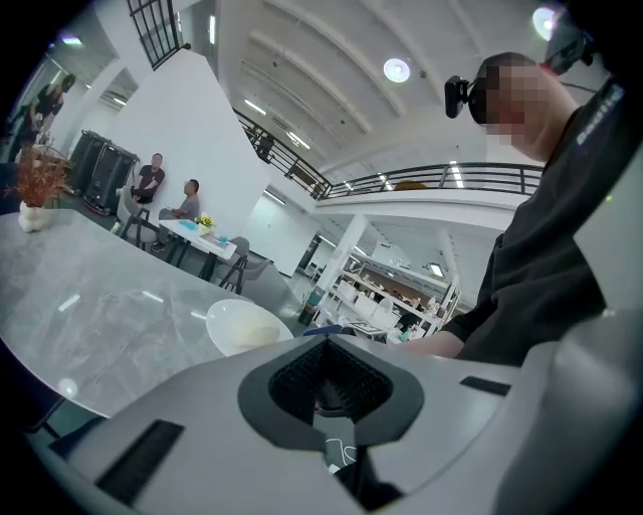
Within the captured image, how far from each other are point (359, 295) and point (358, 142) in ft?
20.05

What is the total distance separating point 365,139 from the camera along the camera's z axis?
16.201 feet

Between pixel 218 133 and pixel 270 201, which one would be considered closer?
pixel 218 133

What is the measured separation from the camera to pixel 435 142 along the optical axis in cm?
304.2

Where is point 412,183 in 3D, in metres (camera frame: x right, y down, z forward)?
(1.767, -1.494, 2.591)

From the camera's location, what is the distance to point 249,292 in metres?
2.71

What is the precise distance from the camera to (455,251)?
255.1cm

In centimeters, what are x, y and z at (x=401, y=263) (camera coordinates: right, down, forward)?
(127.9, 7.8, 233.7)

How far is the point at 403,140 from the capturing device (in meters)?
3.47

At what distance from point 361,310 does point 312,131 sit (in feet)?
25.89

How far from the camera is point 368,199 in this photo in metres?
2.96

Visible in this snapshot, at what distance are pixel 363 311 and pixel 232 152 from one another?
150.56 inches

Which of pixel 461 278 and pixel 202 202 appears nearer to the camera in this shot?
pixel 202 202

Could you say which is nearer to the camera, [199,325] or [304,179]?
[199,325]

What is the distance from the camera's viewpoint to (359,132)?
191.04 inches

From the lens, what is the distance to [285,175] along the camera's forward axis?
182.44 inches

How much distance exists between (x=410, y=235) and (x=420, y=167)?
1.57 metres

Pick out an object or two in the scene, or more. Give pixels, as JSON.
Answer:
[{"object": "table", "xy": [100, 312]}, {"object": "plate", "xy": [241, 327]}]
